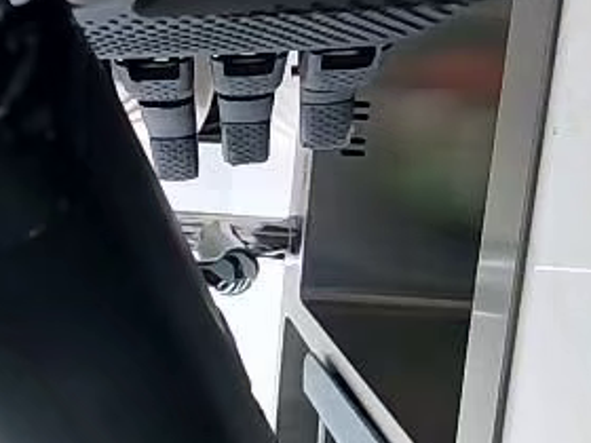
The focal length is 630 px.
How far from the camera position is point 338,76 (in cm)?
14.0

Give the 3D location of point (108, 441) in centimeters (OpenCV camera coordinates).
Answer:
(-2.1, 2.5, 6.9)

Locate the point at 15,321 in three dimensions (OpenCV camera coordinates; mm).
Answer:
(-28, 10, 59)

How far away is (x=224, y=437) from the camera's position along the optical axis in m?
0.077

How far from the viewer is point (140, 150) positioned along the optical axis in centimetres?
6.8

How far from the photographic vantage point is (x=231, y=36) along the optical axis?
8.2cm

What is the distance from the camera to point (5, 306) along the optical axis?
5.8 centimetres

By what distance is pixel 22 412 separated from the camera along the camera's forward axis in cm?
6.4

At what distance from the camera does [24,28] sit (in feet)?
0.180

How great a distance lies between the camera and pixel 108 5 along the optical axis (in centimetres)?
6.5

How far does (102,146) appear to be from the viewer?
61 millimetres

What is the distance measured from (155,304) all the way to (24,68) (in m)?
0.028

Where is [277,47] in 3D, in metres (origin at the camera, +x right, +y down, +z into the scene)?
(-0.003, -0.024, 0.089)
